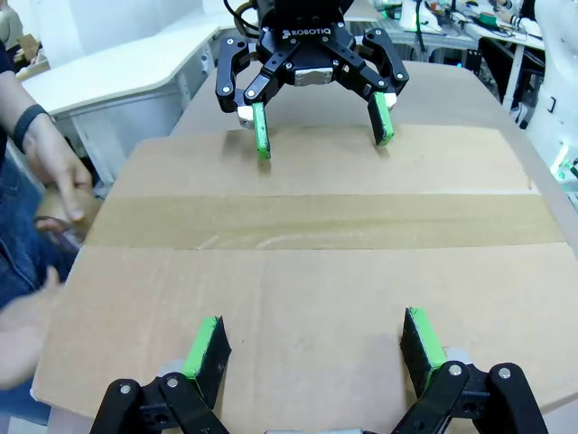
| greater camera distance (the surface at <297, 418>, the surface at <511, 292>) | the surface at <511, 292> |
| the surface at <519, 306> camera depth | 13.5cm |
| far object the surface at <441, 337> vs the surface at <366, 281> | the surface at <366, 281> |
